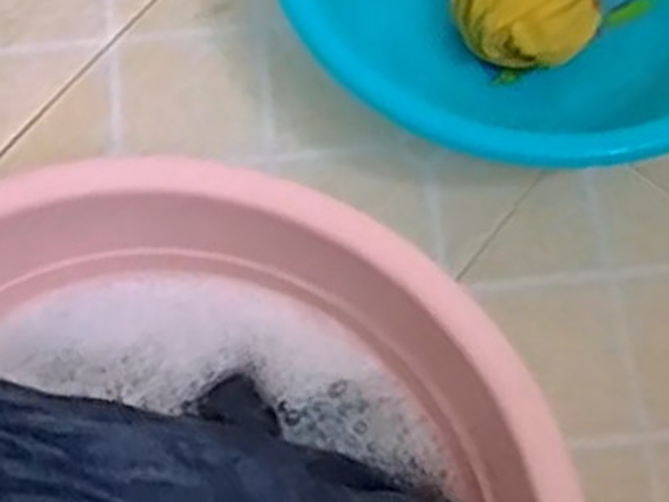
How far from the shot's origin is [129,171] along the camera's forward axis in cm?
56.0

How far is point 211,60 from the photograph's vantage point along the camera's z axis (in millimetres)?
790

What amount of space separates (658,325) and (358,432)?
23.4cm

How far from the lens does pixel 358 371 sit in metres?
0.61

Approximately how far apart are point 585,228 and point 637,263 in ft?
0.13

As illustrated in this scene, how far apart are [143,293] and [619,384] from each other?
303mm

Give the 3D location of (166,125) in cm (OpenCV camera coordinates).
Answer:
(-11.8, -8.8, 77.2)

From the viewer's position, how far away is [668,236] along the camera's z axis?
2.451 feet

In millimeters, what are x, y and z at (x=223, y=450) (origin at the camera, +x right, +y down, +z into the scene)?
(-46, 81, 452)

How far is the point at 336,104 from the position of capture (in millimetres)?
779

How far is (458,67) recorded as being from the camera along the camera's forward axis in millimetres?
791

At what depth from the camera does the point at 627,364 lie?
2.334 feet

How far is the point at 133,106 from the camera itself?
77.7 cm

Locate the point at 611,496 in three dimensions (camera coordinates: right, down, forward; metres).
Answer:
(0.166, 0.147, 0.685)

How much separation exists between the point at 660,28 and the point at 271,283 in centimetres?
35.2

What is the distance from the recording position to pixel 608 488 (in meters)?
0.69
